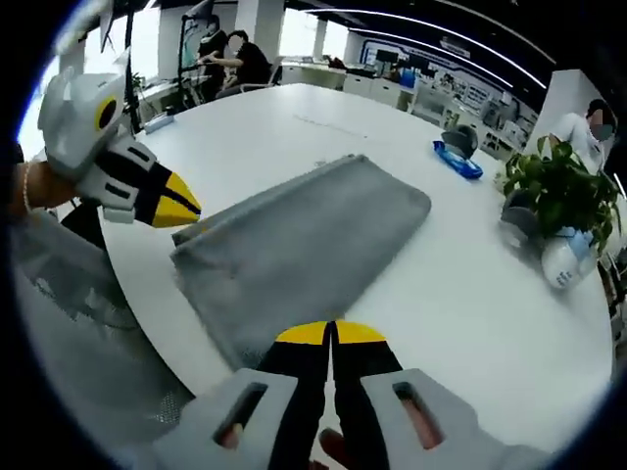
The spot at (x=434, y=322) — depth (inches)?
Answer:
7.5
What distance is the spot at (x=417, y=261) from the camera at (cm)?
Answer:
24.6
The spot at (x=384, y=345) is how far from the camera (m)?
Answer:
0.077
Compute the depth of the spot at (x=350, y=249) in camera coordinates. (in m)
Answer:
0.244
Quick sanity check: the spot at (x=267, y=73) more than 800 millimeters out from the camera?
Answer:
Yes
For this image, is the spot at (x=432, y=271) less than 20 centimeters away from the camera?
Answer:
No
